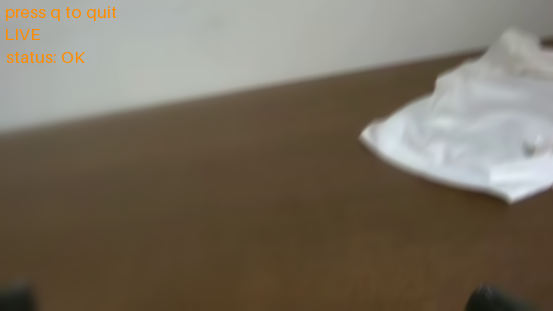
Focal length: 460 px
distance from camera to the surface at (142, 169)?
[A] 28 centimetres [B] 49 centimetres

B

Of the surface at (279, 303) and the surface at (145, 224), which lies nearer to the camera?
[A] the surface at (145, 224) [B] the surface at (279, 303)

B

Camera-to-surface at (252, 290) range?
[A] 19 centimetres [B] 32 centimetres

B

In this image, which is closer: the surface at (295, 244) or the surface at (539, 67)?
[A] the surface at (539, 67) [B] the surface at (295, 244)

B

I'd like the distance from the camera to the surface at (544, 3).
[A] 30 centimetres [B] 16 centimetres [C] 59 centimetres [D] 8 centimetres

C

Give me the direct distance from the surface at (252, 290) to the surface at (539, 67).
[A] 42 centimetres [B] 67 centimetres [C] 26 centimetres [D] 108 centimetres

A

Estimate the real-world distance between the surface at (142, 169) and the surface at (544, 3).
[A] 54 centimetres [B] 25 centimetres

A

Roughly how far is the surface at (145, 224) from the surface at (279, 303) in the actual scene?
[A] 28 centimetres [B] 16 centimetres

B

